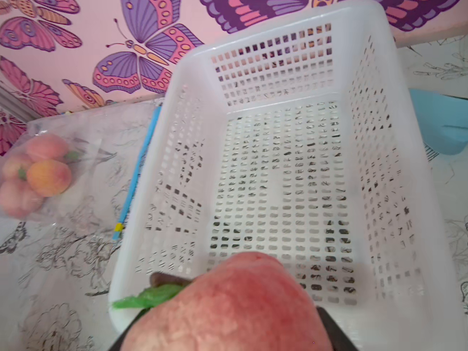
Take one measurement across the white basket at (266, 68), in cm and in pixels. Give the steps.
Physical span ≈ 29.3 cm
Edges: (157, 126), (441, 213)
Span in the image = √((441 − 157)² + (213 − 126)²) = 297 px
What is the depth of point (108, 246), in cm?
39.8
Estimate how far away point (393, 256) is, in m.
0.20
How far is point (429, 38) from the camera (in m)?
0.36
